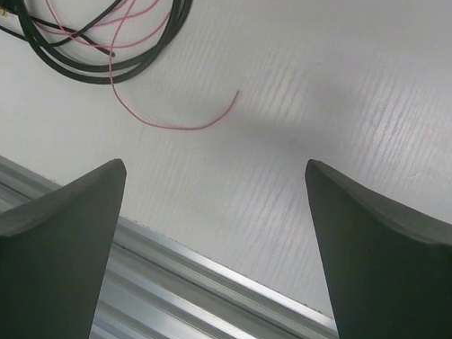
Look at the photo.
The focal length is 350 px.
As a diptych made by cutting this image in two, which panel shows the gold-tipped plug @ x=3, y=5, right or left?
Left

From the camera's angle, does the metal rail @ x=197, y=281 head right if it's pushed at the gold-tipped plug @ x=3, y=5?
No

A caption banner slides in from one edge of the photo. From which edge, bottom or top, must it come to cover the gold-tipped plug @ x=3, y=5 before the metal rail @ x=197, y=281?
Top

